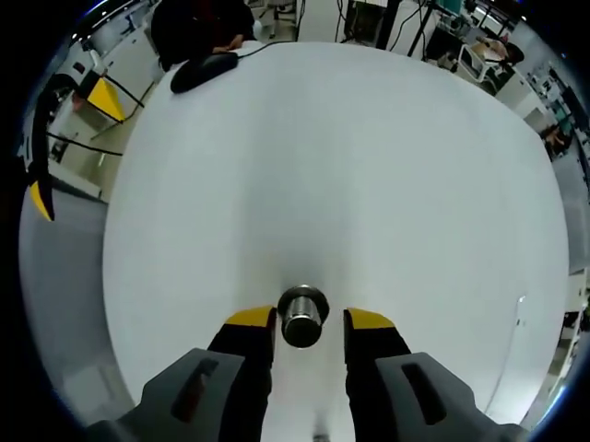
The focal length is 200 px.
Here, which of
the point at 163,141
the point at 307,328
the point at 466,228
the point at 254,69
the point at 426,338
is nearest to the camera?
the point at 307,328

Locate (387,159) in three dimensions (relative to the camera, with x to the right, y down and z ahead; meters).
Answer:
(0.083, -0.064, 0.170)

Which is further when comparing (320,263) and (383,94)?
(383,94)

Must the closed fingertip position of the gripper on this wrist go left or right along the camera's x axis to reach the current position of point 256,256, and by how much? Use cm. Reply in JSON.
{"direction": "left", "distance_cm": 4.0}

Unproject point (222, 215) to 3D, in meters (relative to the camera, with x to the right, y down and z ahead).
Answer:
(-0.068, -0.009, 0.158)

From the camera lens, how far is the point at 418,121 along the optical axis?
183 mm

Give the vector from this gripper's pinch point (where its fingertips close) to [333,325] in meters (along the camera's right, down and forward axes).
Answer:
(0.021, 0.017, 0.013)

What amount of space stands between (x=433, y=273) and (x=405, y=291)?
0.035 metres

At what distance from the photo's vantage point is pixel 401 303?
14.1 cm

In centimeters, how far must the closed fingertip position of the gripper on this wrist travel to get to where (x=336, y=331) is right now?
3.4

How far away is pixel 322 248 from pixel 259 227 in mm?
53

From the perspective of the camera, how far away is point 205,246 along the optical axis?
0.153m

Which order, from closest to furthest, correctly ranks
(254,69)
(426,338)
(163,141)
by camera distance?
(426,338)
(163,141)
(254,69)

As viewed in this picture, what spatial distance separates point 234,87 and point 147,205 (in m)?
0.179

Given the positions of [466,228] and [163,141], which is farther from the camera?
[163,141]

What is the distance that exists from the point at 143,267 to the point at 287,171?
0.571 feet

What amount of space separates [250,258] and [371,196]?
0.375 ft

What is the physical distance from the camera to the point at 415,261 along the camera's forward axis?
0.149m

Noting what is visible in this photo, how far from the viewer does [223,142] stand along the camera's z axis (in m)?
0.175

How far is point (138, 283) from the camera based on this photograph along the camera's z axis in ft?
0.472

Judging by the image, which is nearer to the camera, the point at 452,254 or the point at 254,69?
the point at 452,254

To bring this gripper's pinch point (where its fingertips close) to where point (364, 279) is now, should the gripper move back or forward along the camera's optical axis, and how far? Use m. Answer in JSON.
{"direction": "forward", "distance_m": 0.021}

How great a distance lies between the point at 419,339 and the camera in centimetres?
13.3

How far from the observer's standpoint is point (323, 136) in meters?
0.175

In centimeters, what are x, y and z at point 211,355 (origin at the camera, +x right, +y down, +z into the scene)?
(-3.2, 4.7, 5.3)

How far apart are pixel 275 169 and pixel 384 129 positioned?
0.125 m

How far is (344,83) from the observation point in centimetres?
19.4
